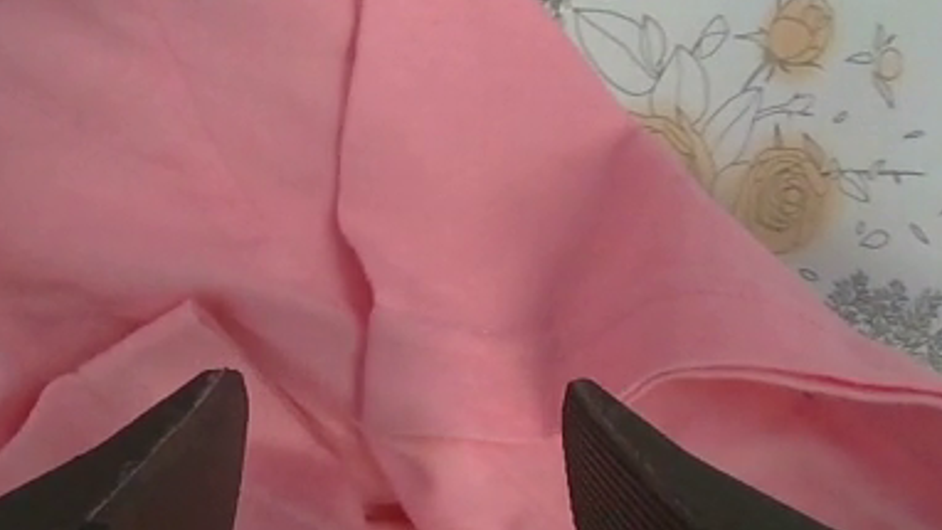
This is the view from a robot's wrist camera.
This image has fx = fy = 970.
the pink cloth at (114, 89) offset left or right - 51 mm left
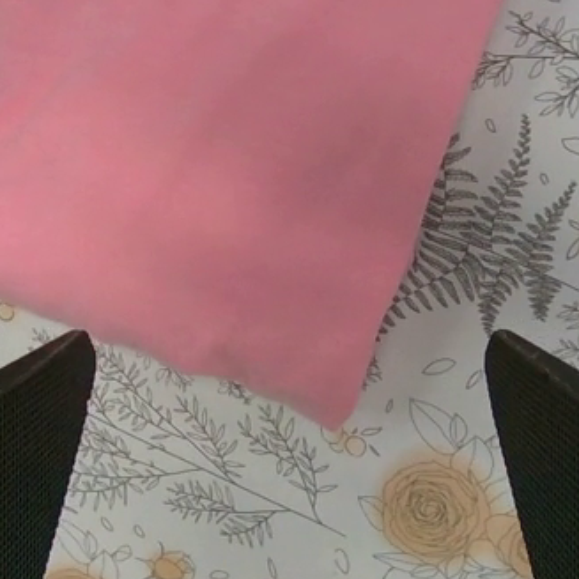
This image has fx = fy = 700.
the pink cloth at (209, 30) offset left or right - 29 mm left
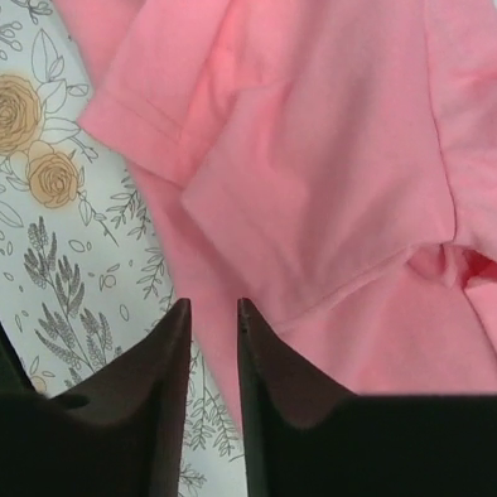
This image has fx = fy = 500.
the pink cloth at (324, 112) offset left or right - 43 mm right
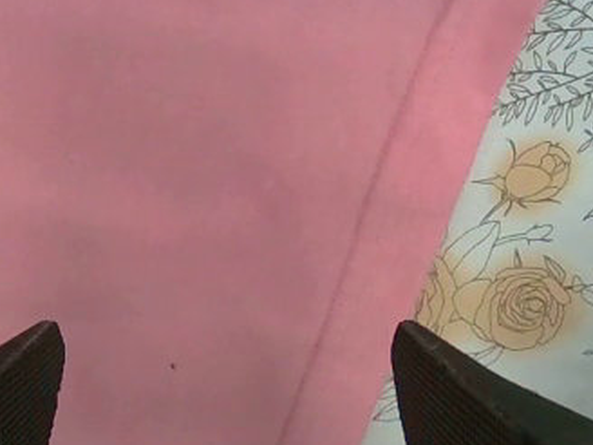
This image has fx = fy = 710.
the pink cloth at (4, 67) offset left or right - 60 mm left
